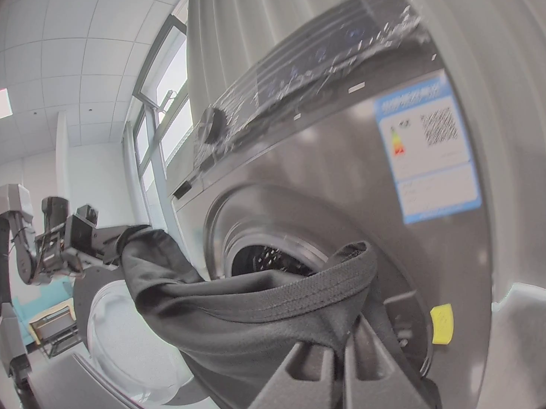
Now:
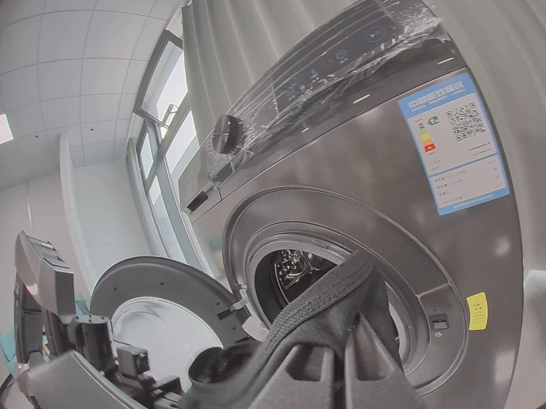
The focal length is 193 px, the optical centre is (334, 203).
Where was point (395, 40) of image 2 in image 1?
[373, 39]
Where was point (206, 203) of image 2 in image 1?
[189, 192]
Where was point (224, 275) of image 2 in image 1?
[205, 266]
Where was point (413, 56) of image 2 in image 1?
[390, 56]
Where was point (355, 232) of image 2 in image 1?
[324, 232]
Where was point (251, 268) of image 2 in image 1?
[228, 260]
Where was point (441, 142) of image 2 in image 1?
[412, 147]
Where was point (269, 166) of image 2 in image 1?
[247, 159]
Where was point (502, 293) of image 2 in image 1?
[468, 307]
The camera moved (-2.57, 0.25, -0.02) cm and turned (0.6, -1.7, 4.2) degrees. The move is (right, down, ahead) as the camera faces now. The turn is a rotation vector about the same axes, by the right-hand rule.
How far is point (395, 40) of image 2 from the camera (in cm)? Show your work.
In image 1: (373, 39)
Lens distortion: too large to triangulate
Estimated depth ≈ 12.6 cm
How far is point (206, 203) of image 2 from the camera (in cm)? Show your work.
In image 1: (189, 192)
Lens distortion: too large to triangulate
Estimated depth ≈ 34.0 cm
